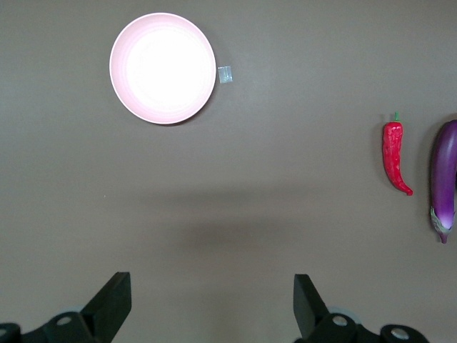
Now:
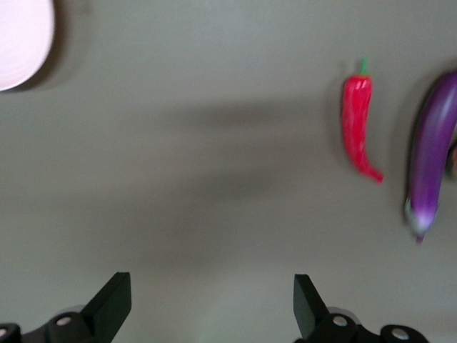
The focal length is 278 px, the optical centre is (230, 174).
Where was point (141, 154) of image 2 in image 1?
[247, 169]
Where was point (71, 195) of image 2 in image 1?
[192, 198]
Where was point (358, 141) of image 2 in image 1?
[395, 164]
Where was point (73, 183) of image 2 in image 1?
[196, 188]
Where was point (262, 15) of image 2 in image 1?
[334, 86]
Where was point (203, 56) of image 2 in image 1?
[296, 107]
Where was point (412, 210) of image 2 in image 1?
[436, 216]
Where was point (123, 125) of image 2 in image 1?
[238, 149]
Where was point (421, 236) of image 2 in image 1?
[444, 237]
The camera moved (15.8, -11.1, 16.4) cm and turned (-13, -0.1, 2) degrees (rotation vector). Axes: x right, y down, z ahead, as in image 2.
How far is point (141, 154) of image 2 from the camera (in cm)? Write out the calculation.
In image 1: (247, 169)
Lens distortion: small
With the camera's turn undone = (247, 169) rotated by (13, 0.1, -2) degrees = (247, 104)
Disparity in x = 247 - 141 = 106 px
Pixels from centre = 247 - 230 = 17 px
Depth = (focal length * move right - pixels from centre * move ahead) / disparity = (278 * 15.8 - 17 * 16.4) / 106 = (4392.4 - 278.8) / 106 = 4113.6 / 106 = 38.8 cm
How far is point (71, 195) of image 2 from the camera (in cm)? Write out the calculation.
In image 1: (192, 198)
Lens distortion: small
With the camera's turn undone = (192, 198) rotated by (13, 0.1, -2) degrees = (192, 136)
Disparity in x = 192 - 71 = 121 px
Pixels from centre = 192 - 230 = -38 px
Depth = (focal length * move right - pixels from centre * move ahead) / disparity = (278 * 15.8 - (-38) * 16.4) / 121 = (4392.4 - (-623.2)) / 121 = 5015.6 / 121 = 41.5 cm
